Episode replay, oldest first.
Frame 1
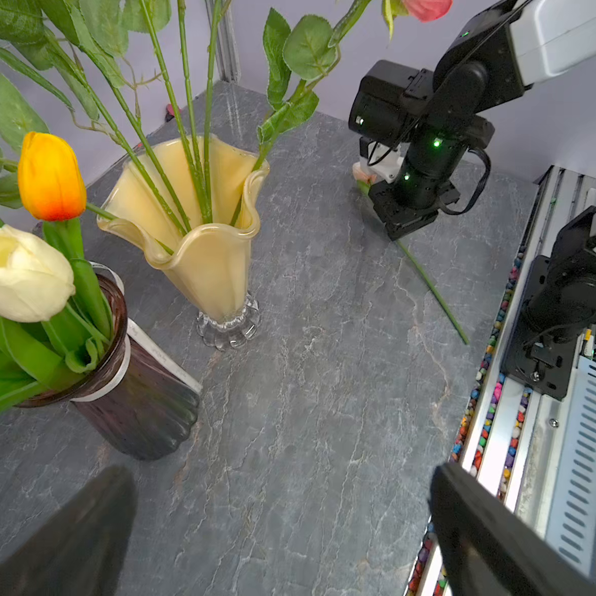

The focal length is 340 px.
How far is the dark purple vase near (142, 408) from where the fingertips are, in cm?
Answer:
25.3 centimetres.
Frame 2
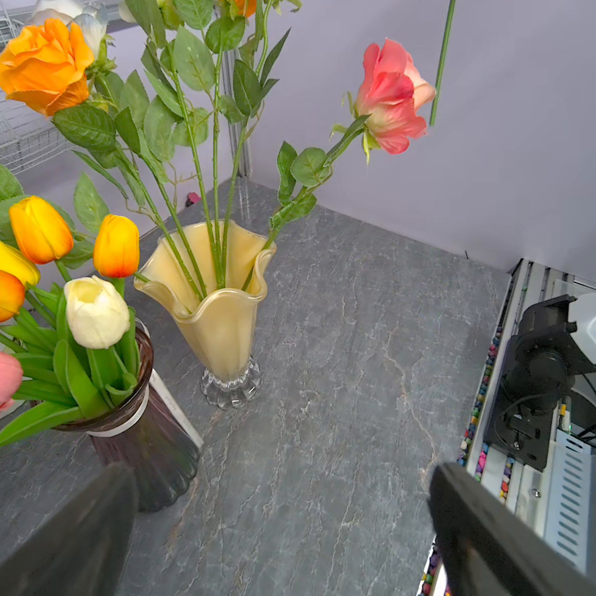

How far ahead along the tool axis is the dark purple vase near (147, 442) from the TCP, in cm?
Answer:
17.3 centimetres.
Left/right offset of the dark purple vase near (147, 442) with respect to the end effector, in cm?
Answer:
Left 12.5 centimetres.
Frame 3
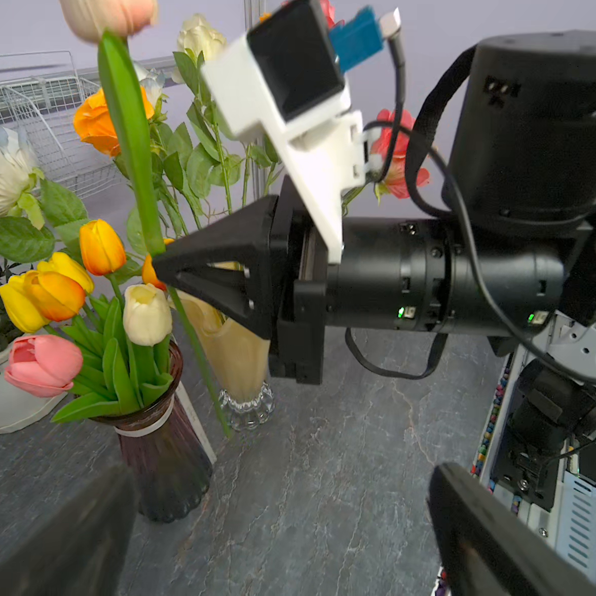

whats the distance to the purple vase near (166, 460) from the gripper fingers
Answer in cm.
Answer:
31.9 centimetres.
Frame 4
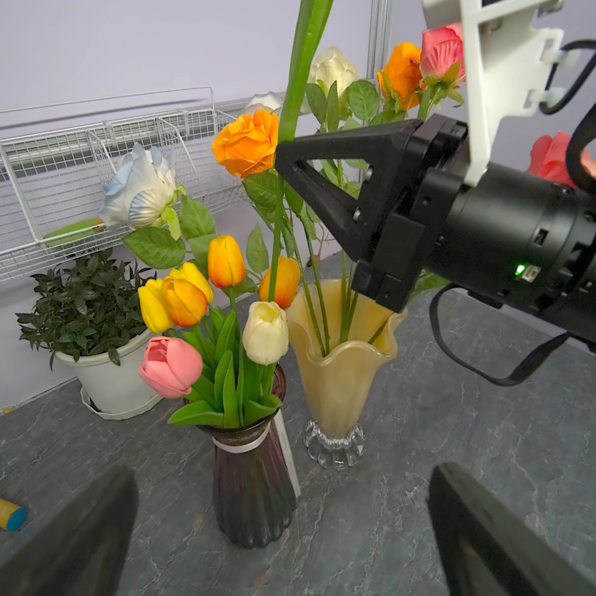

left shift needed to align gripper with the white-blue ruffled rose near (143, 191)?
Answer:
Yes.
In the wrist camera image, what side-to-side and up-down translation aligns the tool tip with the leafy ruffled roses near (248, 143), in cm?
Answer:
Left 2.7 centimetres, then up 5.3 centimetres.
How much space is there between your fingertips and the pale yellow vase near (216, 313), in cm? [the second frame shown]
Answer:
25.0 centimetres.
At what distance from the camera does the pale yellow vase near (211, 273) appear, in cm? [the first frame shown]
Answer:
31.2 centimetres.
